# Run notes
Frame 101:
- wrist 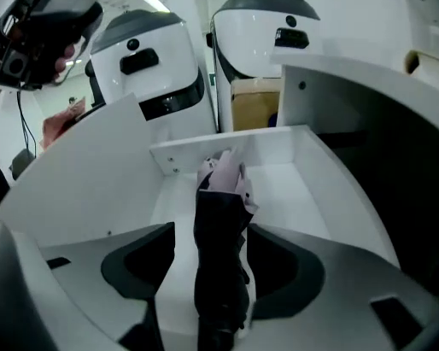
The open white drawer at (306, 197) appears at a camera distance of 207 mm.
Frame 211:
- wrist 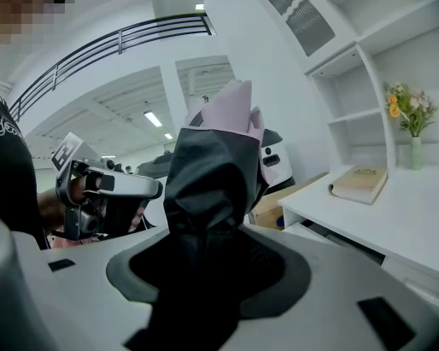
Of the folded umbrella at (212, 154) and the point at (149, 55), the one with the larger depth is the point at (149, 55).
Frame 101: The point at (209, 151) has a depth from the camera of 237 mm.
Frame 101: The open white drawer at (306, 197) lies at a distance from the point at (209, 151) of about 194 mm.
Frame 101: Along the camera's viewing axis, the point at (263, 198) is 215 mm out.
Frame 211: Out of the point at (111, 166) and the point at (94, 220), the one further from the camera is the point at (111, 166).
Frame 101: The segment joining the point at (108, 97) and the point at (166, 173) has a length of 578 mm.
